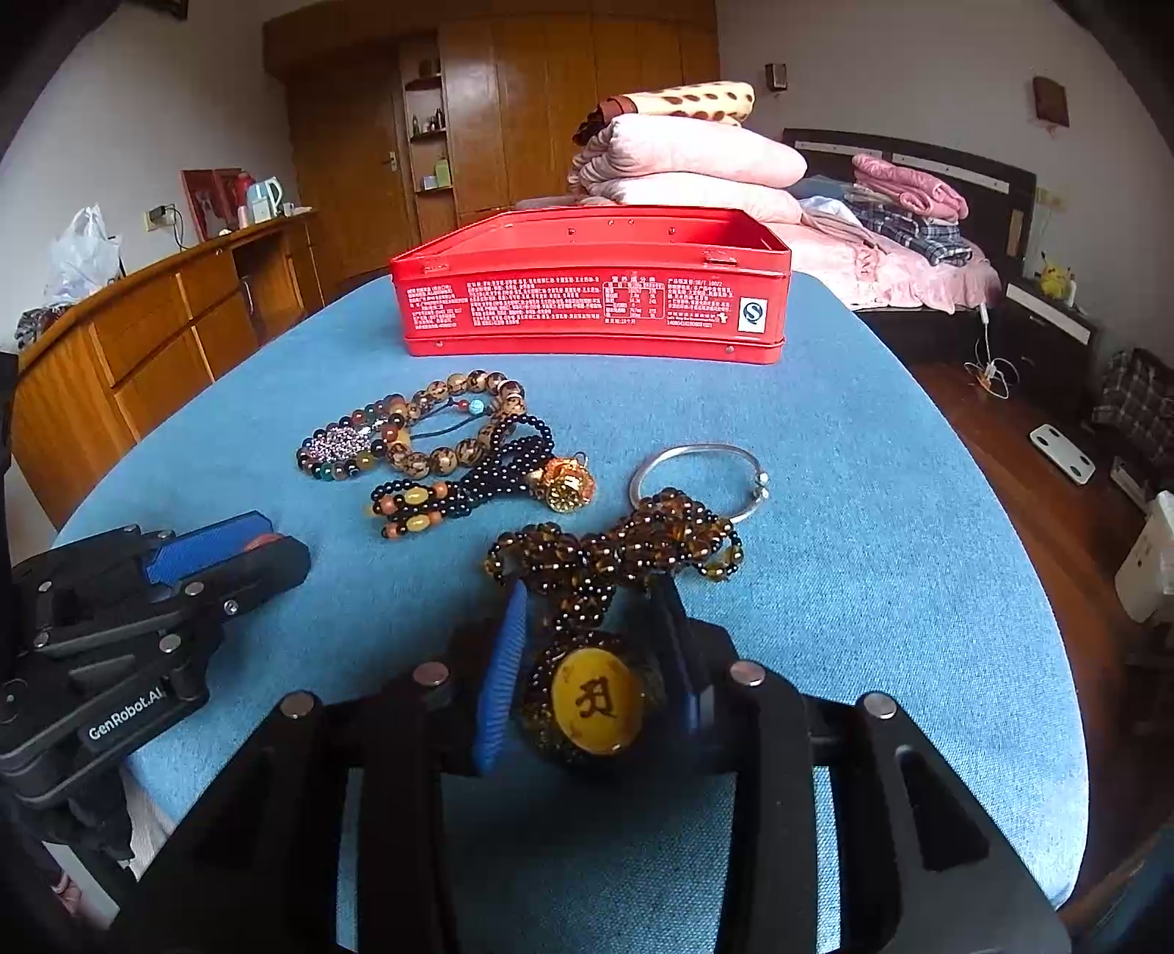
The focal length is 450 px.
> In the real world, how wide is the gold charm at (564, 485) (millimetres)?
~21 mm
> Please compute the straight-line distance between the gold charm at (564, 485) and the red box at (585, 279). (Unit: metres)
~0.136 m
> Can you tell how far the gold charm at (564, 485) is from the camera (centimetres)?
~15.4 cm
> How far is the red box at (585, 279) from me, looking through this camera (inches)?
~9.1 in
